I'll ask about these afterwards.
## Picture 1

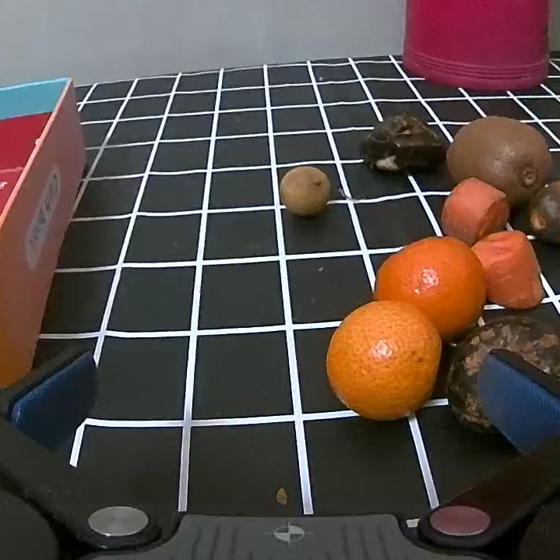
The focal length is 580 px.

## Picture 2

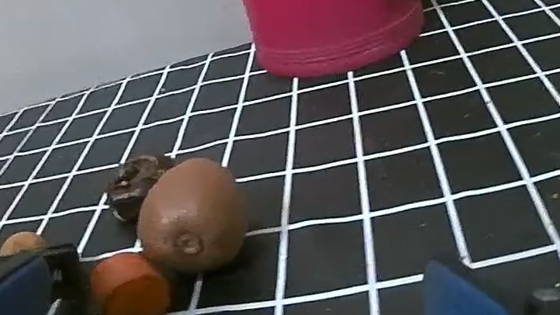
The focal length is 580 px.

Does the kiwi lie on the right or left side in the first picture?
Right

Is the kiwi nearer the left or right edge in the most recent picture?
Left

